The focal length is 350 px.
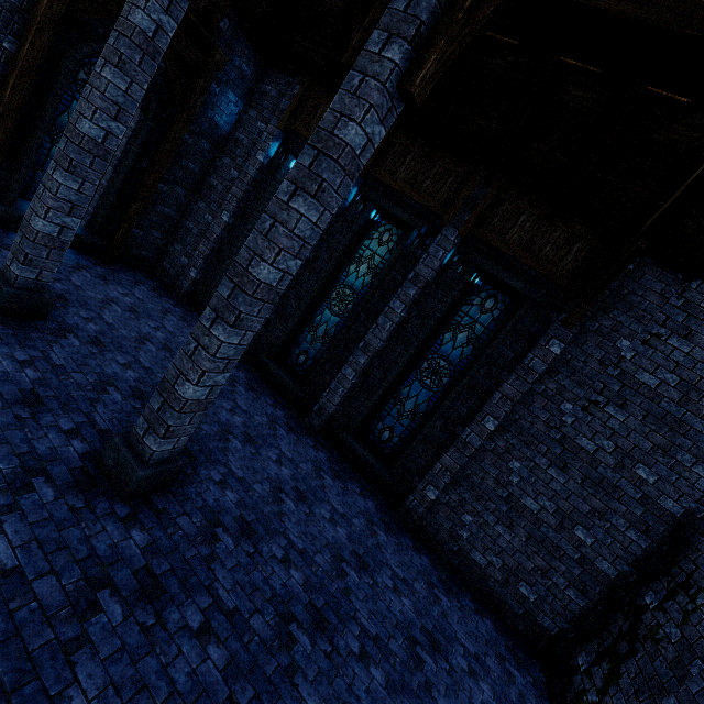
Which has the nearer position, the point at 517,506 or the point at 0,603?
the point at 0,603

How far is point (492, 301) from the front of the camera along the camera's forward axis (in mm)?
7746

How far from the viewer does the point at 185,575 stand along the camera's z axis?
3969 millimetres

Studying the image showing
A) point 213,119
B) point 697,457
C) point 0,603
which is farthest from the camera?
point 213,119

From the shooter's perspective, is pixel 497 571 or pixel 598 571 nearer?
pixel 598 571

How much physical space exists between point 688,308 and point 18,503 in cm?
981

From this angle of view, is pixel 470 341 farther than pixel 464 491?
Yes

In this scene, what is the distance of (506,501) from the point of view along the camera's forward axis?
276 inches

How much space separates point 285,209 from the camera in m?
3.68

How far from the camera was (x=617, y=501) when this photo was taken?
631cm

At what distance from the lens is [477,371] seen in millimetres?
7539

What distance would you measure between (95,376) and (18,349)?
1.04 meters

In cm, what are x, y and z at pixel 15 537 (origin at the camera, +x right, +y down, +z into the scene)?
(-317, 175, 332)

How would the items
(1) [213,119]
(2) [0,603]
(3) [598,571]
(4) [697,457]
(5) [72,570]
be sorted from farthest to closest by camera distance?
(1) [213,119]
(3) [598,571]
(4) [697,457]
(5) [72,570]
(2) [0,603]

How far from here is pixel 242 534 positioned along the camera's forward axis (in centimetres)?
492

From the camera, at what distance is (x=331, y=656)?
4.21 meters

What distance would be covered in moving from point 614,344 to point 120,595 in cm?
811

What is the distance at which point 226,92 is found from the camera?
31.9 ft

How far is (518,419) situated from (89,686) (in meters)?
6.97

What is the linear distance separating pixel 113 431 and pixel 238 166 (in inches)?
328

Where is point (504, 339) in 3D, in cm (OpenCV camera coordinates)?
(320, -27, 739)

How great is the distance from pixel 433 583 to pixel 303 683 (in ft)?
11.8

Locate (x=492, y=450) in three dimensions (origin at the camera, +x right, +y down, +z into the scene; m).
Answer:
(2.85, 2.00, 7.16)
